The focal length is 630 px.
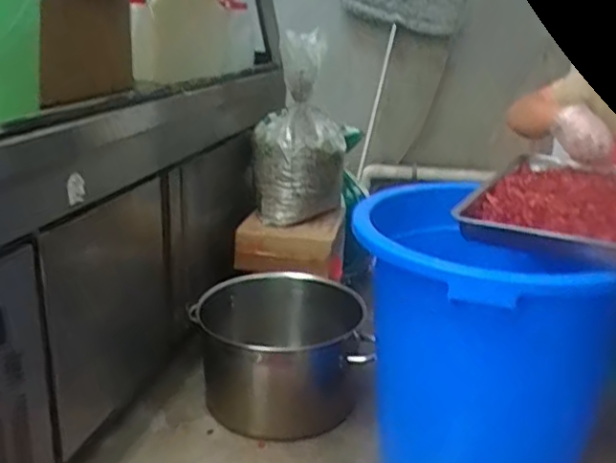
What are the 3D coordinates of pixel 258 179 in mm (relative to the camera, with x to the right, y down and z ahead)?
(-150, -159, 1920)

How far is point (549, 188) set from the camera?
4.005ft

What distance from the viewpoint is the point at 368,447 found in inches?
58.57

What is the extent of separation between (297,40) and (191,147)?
0.599 metres

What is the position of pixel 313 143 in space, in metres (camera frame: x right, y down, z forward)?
(0.016, -0.271, 1.933)

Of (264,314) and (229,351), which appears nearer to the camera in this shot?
(229,351)

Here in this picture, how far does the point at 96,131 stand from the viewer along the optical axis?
1076 millimetres

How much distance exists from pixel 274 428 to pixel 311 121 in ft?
3.022

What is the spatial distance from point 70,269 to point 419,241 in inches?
29.45

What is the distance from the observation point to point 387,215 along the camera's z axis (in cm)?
133.3

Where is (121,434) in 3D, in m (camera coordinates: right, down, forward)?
(-0.429, 0.469, 1.455)

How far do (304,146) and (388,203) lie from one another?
627 millimetres

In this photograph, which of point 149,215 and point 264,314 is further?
point 264,314

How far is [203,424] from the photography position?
4.924ft

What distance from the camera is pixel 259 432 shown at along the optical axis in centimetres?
149.9

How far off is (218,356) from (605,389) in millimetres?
969

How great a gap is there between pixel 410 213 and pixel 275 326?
56.5 centimetres

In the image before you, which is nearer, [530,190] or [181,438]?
[530,190]

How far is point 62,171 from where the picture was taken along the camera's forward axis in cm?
102.3

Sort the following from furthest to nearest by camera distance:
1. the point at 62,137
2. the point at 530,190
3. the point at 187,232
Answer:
the point at 187,232 > the point at 530,190 > the point at 62,137

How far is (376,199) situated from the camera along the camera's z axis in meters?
1.313

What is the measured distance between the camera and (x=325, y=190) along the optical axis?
1916mm

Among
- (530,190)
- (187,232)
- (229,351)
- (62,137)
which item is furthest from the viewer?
(187,232)
